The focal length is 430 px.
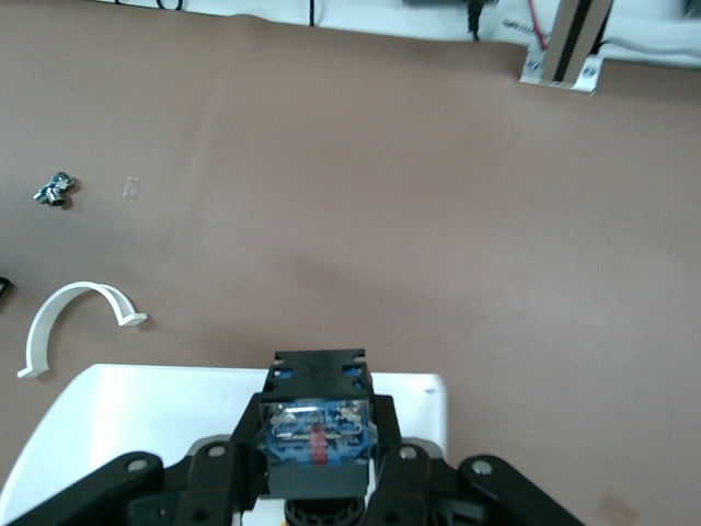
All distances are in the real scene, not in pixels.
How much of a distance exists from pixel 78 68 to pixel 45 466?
0.652 m

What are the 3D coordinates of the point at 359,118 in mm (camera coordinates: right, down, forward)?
(8, -184, 533)

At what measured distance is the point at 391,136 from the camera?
0.518m

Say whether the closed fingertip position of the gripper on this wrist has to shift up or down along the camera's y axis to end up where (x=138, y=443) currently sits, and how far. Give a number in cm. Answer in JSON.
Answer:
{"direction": "down", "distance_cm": 6.3}

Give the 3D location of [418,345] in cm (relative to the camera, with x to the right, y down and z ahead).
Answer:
(7.2, 8.9, 46.6)

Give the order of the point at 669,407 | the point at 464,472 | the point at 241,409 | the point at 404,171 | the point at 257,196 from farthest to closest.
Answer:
the point at 257,196 > the point at 404,171 > the point at 669,407 > the point at 241,409 > the point at 464,472

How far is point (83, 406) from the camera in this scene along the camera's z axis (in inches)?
11.46

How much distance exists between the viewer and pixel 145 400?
29.3 cm

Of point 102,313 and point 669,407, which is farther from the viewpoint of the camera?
point 102,313

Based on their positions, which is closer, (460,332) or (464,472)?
(464,472)

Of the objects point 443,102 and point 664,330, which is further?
point 443,102

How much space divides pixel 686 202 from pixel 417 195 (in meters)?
0.272

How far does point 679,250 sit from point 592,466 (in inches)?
9.06

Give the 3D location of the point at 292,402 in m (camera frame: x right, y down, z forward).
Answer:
(-0.019, 0.044, 0.133)

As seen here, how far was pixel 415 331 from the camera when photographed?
0.469 meters

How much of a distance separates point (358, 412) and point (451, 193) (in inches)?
15.48

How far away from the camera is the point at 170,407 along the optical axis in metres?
0.290

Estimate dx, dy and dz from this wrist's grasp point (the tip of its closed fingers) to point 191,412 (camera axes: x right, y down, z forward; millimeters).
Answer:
(-99, 41, 123)

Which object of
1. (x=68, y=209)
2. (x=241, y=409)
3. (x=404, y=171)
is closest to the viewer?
(x=241, y=409)

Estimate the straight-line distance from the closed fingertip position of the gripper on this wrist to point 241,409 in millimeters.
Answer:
138

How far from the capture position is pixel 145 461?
0.111 metres

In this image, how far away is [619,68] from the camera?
0.465m

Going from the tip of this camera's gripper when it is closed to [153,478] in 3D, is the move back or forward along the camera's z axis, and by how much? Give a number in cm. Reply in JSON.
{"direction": "back", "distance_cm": 5.7}

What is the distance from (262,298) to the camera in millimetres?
522

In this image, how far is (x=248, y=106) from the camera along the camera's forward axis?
579 millimetres

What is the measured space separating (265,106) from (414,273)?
0.306 m

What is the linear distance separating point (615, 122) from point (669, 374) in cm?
26.6
